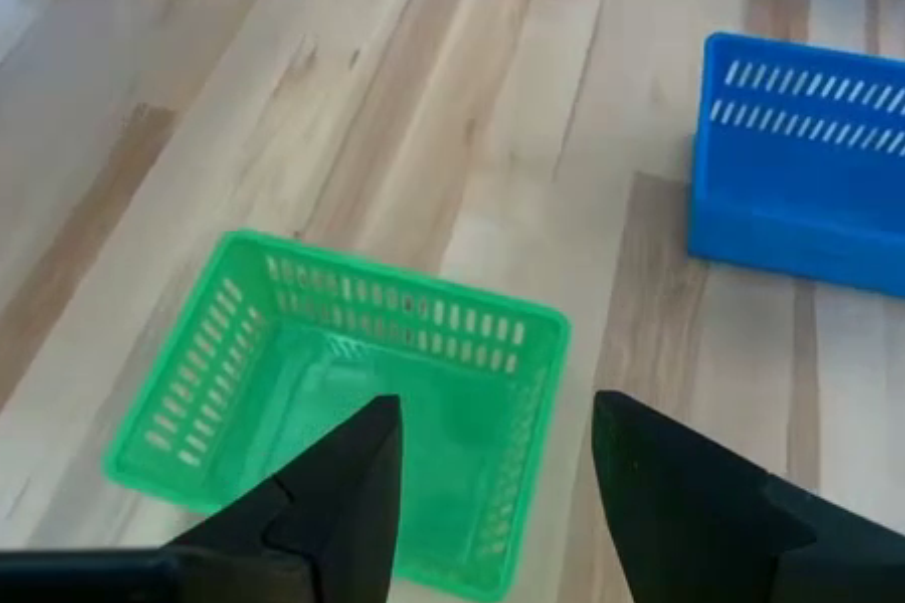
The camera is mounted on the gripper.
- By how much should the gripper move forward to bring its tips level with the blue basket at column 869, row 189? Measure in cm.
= 26.6
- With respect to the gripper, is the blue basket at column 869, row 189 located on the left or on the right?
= right
